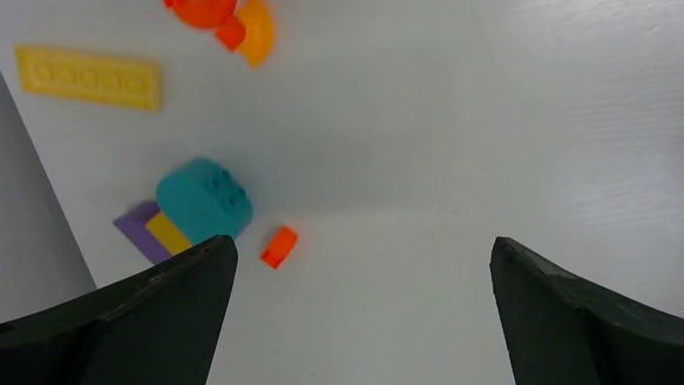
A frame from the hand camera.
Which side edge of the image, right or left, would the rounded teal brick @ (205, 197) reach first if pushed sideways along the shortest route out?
Left

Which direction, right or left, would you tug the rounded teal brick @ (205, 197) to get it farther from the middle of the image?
Left

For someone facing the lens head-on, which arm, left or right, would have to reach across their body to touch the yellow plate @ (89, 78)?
Left

